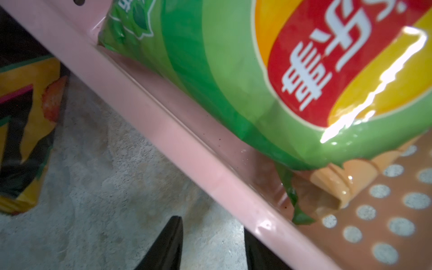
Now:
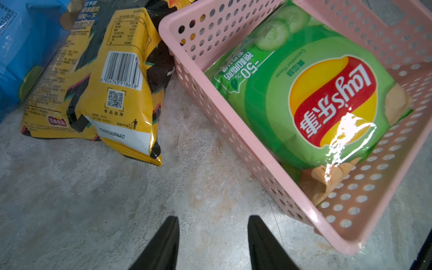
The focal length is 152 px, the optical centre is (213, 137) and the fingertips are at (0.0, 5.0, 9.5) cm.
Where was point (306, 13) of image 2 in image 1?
out of view
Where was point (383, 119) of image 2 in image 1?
out of view
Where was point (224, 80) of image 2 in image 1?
[121, 14]
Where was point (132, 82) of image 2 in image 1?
out of view
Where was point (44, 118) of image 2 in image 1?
out of view
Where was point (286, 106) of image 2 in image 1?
[249, 43]
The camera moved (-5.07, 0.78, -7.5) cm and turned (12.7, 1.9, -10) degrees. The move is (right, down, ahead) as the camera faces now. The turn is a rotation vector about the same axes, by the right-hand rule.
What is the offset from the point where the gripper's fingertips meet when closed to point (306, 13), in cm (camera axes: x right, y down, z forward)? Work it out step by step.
Match in image 1: out of view, so can't triangulate
Depth by eye ≈ 17.0 cm
Right of the camera ≈ 10.5 cm
Down from the camera ≈ -13.0 cm
From the fingertips = (right, down, depth) − fingertips = (10.5, -13.0, 17.0) − (0.0, 5.0, 9.5) = (10.5, -18.0, 7.5) cm
Between the fingers? no
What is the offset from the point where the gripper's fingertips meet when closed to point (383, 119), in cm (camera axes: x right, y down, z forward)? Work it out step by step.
Match in image 1: out of view, so can't triangulate
Depth by eye ≈ 15.4 cm
Right of the camera = (x − centre x) × depth / focal length = (383 − 213) × 15.4 / 152 = 17.2 cm
Down from the camera = (y − centre y) × depth / focal length = (119 − 137) × 15.4 / 152 = -1.8 cm
From the fingertips = (right, down, depth) − fingertips = (17.2, -1.8, 15.4) − (0.0, 5.0, 9.5) = (17.2, -6.8, 5.9) cm
Between the fingers? no
